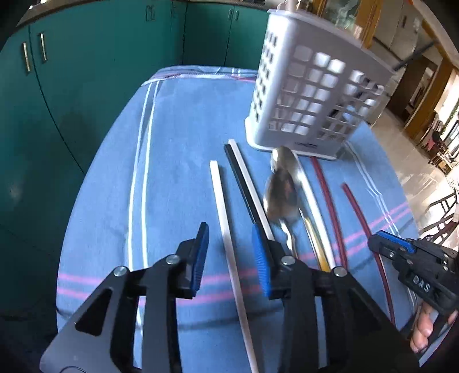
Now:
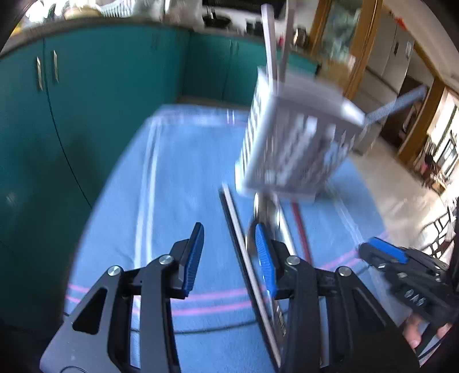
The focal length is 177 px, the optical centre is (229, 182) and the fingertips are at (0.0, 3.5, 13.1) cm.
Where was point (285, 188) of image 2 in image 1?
[304, 143]
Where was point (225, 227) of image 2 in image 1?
[236, 188]
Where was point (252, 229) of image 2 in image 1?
[272, 187]
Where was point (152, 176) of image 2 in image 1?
[148, 133]
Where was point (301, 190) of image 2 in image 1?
[323, 146]
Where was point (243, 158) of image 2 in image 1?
[255, 108]
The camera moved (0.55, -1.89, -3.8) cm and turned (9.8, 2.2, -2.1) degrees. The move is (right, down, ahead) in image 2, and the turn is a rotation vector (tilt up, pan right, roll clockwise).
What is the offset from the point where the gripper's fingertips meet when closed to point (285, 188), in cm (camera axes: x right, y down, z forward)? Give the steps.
Match in image 1: (304, 143)
Lens distortion: too large to triangulate
Depth: about 25.1 cm
Right of the camera: about 8.2 cm
Down from the camera: about 0.9 cm
From the fingertips = (right, down, depth) - fingertips = (8.2, 0.9, 25.1) - (0.0, 3.5, 13.1) = (8.2, -2.6, 12.0) cm
Between the fingers? no
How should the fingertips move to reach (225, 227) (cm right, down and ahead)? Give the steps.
Match in image 1: (236, 188)
Lens distortion: small
Corrected for the turn = (236, 188) rotated by (-9.8, -2.2, 2.1) degrees = (228, 219)
Parallax in y = 219 - 227 = -8 px, too small to triangulate
Depth: about 20.9 cm
Right of the camera: about -0.5 cm
Down from the camera: about 5.5 cm
From the fingertips = (right, down, depth) - fingertips = (-0.5, 5.5, 20.9) - (0.0, 3.5, 13.1) = (-0.5, 2.0, 7.8) cm
Between the fingers? no
